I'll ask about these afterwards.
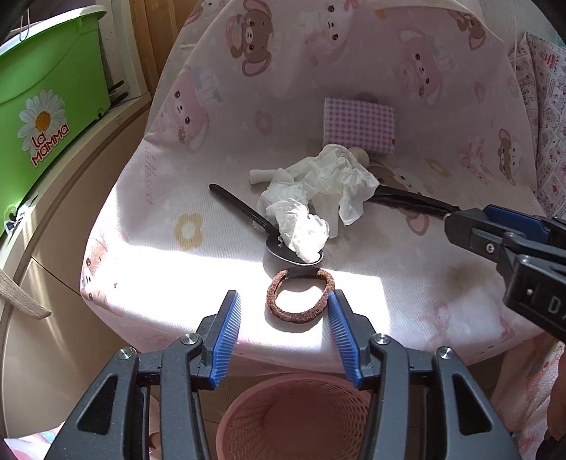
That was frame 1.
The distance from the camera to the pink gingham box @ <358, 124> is 0.194m.
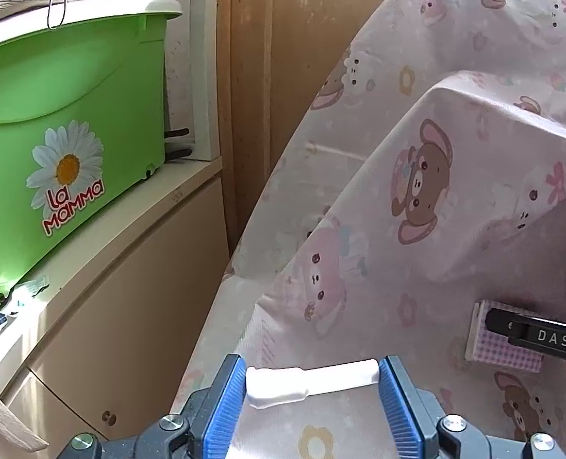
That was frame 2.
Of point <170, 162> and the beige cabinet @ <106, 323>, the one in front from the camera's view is the beige cabinet @ <106, 323>.
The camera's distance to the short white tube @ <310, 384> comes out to 0.112m.
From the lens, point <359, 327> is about 0.235m away.
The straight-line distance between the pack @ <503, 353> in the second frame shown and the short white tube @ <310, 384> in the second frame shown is 0.194m.
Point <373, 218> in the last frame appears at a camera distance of 0.227m.
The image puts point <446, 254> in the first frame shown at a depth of 0.143m.
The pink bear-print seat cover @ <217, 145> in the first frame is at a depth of 0.207m.
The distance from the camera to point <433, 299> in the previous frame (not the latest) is 0.122m.
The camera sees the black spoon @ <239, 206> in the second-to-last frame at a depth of 0.169m.
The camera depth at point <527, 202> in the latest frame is 0.170m.
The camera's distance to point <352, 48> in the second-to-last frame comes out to 0.170m.
